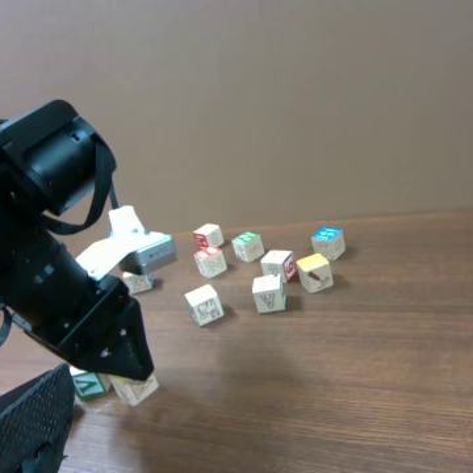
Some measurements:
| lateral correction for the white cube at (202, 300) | Left. |
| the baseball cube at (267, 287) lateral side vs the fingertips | Left. |
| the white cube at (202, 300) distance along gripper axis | 12 in. |
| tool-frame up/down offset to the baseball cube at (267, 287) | Down by 7 in. |
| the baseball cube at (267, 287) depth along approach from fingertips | 13 in. |
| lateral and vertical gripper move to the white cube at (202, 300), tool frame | Left by 3 in, down by 7 in. |
